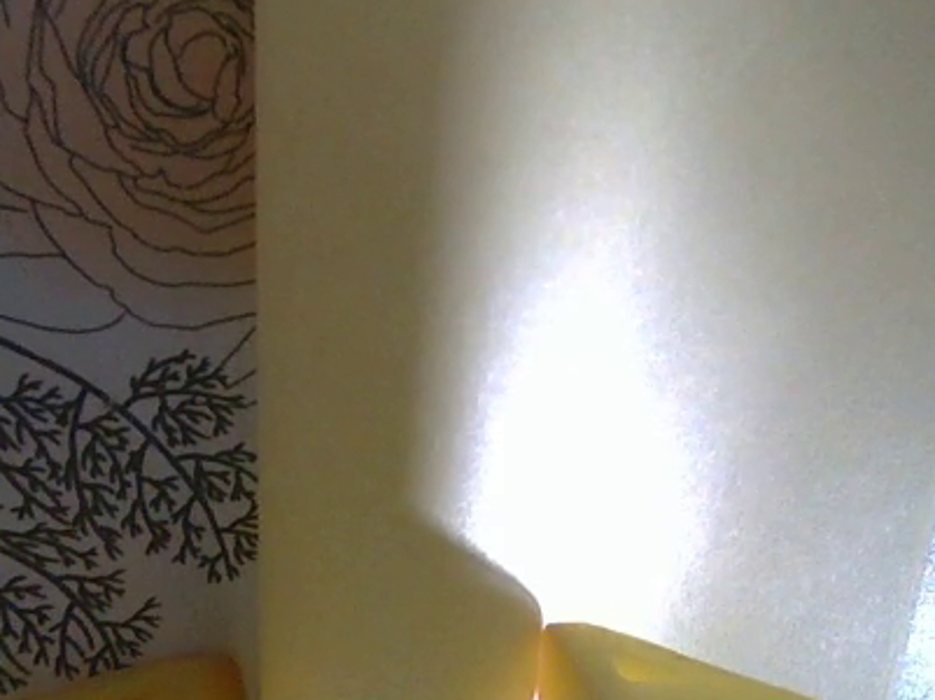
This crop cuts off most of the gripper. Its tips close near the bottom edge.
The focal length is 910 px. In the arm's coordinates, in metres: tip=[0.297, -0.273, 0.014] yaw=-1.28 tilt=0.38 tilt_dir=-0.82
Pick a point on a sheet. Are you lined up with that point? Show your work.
Sheet: at (661, 131)
Where the gripper would land: (379, 674)
Offset right in the picture ≈ 0.026 m
Offset up in the picture ≈ 0.055 m
Picture right, in the arm's axes = (cos(yaw), sin(yaw)) = (cos(-1.28), sin(-1.28)) = (0.287, -0.958)
Picture up, in the arm's axes = (-sin(yaw), cos(yaw)) = (0.958, 0.287)
Move = offset right × picture right + offset up × picture up = 0.026 × (0.287, -0.958) + 0.055 × (0.958, 0.287) = (0.060, -0.009) m
New position = tip + move = (0.297, -0.273) + (0.060, -0.009) = (0.357, -0.282) m
Length of the move = √(0.060² + (-0.009)²) = 0.061 m
Lined up (within 0.02 m)? 0.061 ≥ 0.02, so no
